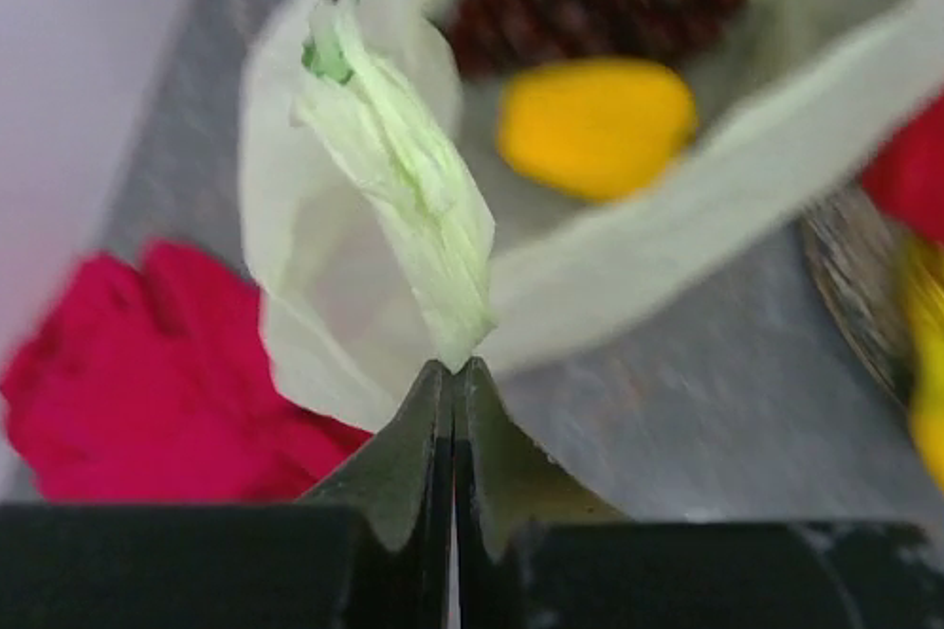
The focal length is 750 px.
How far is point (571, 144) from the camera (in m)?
0.36
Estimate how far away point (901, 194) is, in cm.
30.6
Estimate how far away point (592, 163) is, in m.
0.36
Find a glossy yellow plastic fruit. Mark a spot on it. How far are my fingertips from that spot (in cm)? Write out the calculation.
Where the fingertips would meet: at (455, 374), depth ≈ 14.9 cm
Glossy yellow plastic fruit: at (594, 127), depth ≈ 35.5 cm
Forward = object depth - fingertip depth = 35.5 - 14.9 = 20.6 cm
Right of the fingertips ≈ 6.4 cm
Down from the fingertips ≈ -9.2 cm
Straight-line distance = √(forward² + right² + down²) = √(20.6² + 6.4² + (-9.2)²) = 23.5 cm
